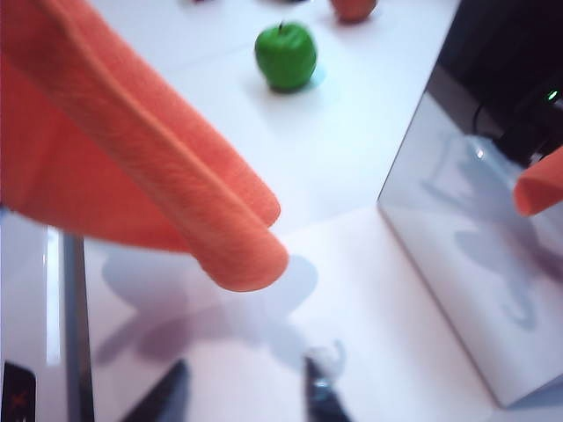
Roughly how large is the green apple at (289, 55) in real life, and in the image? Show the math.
True size ≈ 7.3 cm
Edge pixels: (258, 67), (314, 46)
Apparent size = √((314 - 258)² + (67 - 46)²) = 60 px
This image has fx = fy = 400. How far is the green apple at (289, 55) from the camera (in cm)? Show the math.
Depth = focal length · true size / apparent size = 400 · 7.3 / 60 = 48.7 cm
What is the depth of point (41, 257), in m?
0.410
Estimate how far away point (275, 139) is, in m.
0.468
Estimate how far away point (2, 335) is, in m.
0.360
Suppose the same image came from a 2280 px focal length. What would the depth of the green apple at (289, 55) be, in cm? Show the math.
Depth = focal length · true size / apparent size = 2280 · 7.3 / 60 = 277.4 cm
